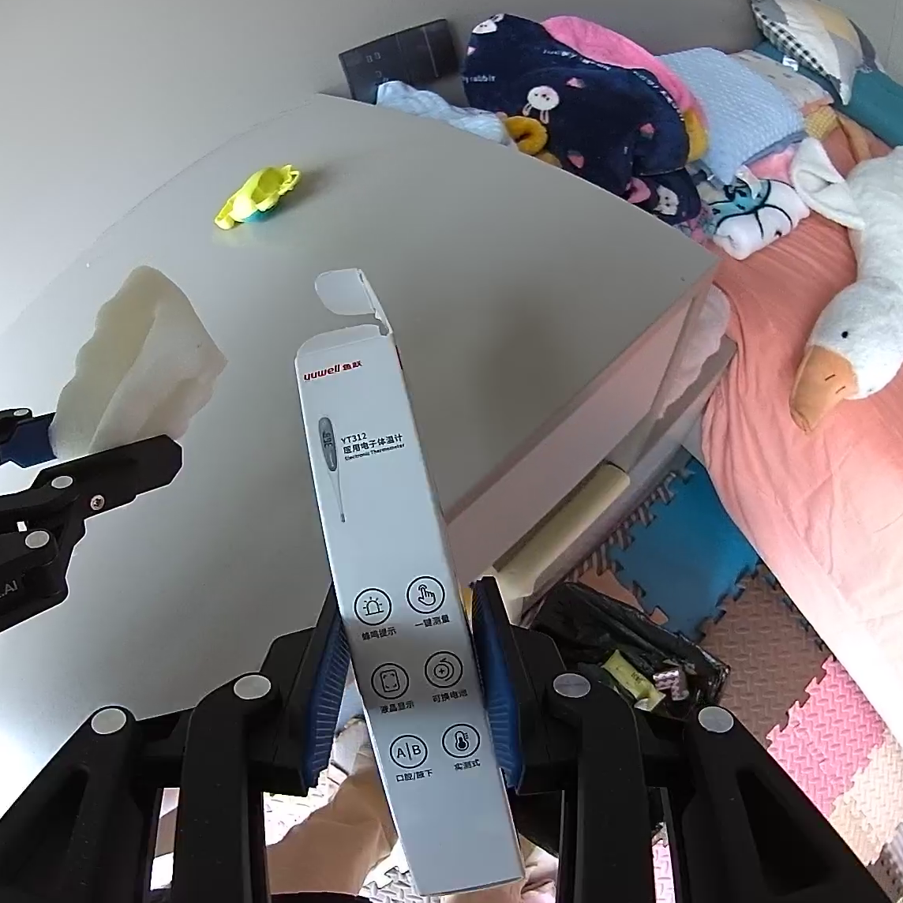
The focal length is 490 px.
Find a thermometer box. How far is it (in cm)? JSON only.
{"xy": [398, 593], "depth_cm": 10.3}
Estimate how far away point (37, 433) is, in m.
0.14
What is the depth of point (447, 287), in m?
0.26
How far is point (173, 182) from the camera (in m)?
0.42
